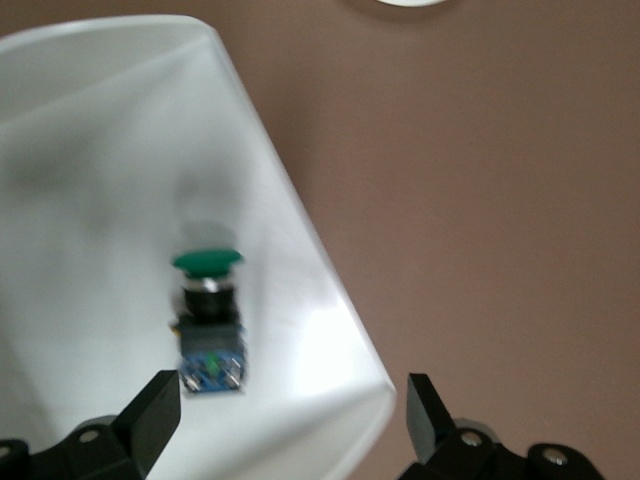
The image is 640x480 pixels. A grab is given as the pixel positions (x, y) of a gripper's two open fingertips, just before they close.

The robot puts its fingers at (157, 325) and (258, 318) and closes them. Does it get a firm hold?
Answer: Yes

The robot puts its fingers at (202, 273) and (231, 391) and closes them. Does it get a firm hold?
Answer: No

